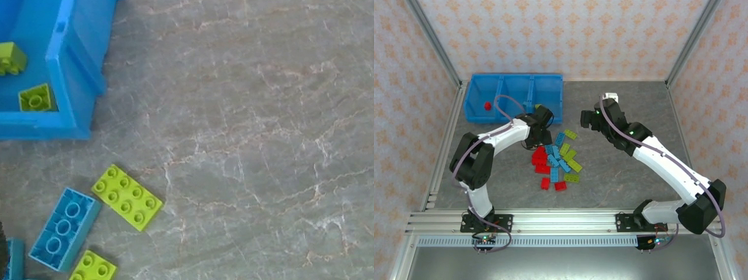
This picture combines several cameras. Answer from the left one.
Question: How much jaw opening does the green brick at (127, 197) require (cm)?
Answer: The span of the green brick at (127, 197) from edge to edge is 3 cm.

